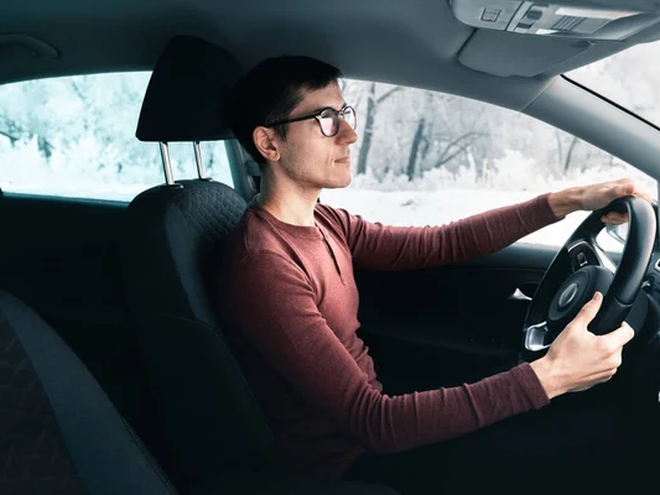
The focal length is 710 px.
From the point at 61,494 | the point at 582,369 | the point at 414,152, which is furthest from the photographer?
the point at 414,152

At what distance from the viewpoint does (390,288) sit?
2.26m

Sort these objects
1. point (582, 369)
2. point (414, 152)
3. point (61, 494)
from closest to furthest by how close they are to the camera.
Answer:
point (61, 494), point (582, 369), point (414, 152)

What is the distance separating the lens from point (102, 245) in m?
2.46

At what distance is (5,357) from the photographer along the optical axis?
102 centimetres

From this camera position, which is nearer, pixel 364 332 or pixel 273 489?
pixel 273 489

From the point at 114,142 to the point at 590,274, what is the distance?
1678mm

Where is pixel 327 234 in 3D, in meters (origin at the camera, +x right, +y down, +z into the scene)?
(-0.01, -0.03, 1.79)

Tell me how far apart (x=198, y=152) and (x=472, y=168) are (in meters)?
0.88

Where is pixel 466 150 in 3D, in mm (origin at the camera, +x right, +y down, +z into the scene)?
(437, -312, 2303)

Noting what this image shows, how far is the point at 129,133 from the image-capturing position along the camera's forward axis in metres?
2.45

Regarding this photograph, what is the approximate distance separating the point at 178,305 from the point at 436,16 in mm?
855

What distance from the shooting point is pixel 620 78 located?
1.74 meters

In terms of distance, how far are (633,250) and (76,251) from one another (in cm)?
182

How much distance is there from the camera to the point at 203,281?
150 cm

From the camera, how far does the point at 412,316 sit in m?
2.26

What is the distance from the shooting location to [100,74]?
7.43 feet

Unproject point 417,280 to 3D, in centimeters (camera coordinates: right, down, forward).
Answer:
(28, 10, 225)

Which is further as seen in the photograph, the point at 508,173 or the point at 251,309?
the point at 508,173

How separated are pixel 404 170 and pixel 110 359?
3.81ft

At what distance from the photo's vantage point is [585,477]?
1.63 m

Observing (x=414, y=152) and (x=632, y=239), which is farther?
(x=414, y=152)

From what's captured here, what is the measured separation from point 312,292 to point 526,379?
449 millimetres
